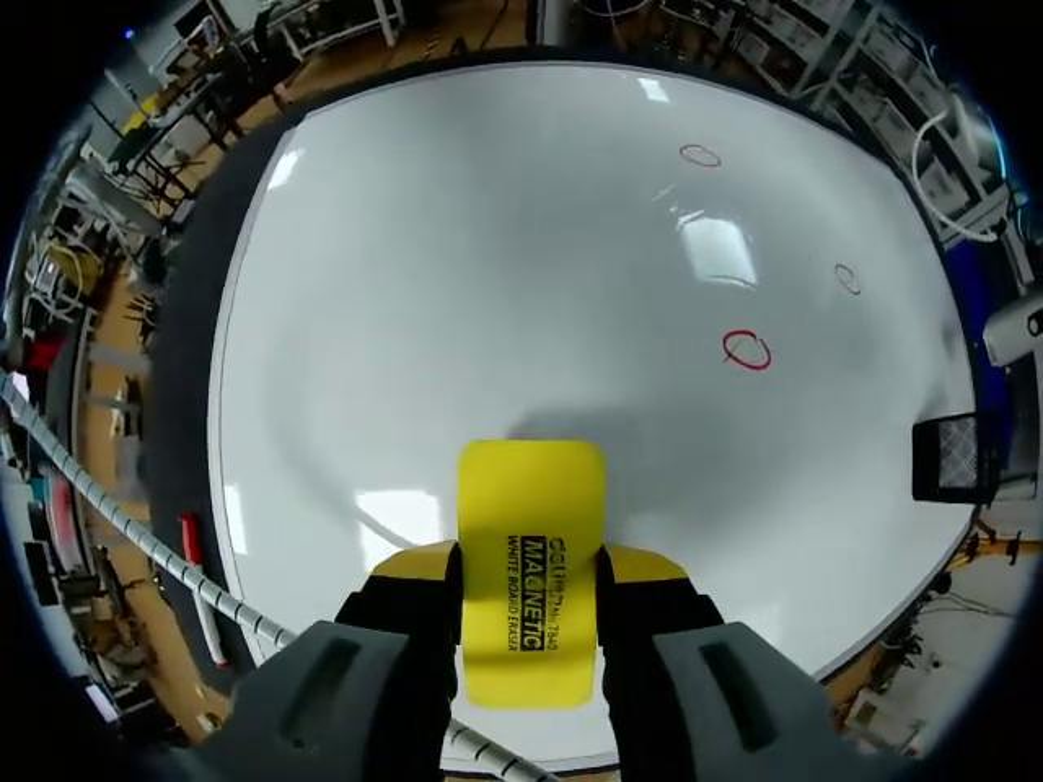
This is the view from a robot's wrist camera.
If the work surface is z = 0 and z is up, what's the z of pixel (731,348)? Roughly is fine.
It's 0 centimetres up.
